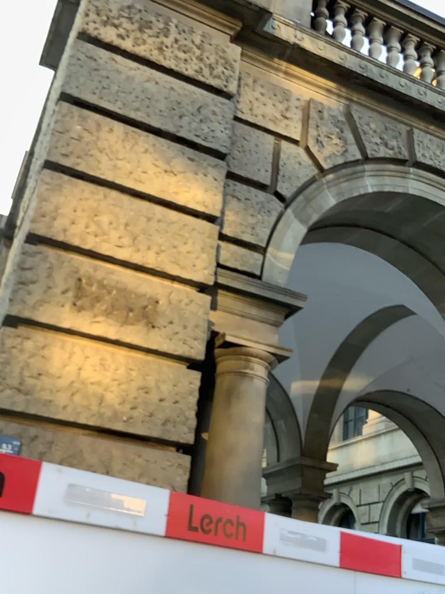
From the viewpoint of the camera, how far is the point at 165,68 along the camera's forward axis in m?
4.93

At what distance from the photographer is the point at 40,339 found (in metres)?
3.91

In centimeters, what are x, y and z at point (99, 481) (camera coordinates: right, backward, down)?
(-38, -219, 57)

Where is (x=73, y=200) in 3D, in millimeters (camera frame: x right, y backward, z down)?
(-891, -4280, -575)

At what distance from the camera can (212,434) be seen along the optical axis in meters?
4.36

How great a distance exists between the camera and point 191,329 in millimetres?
4307

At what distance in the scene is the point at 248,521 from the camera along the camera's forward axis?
2.65 m

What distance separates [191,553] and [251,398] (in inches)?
87.7

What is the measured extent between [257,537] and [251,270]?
2.51 metres

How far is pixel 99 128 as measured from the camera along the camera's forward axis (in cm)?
454

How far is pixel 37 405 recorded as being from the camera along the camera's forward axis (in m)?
3.73

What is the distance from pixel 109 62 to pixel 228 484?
2834 millimetres

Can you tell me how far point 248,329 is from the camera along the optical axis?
474 centimetres

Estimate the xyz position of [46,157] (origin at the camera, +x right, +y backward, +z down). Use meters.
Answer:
(-1.06, -4.35, -0.84)

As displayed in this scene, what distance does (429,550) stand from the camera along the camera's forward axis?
11.2 ft

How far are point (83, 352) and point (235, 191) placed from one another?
66.2 inches

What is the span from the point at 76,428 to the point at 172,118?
87.1 inches
